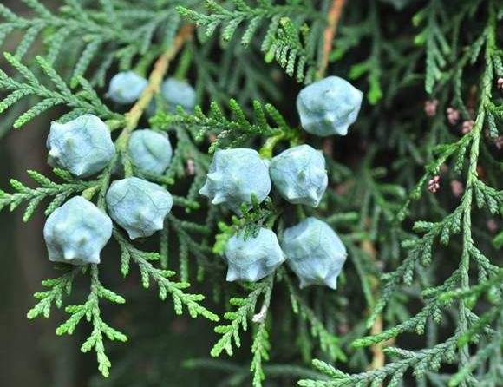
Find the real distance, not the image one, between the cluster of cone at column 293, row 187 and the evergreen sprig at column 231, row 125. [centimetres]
1.6 cm
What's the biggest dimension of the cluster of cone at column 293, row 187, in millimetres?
34 mm
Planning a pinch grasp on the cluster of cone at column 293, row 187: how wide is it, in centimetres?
2.4 cm
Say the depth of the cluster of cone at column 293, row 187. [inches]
6.4 in
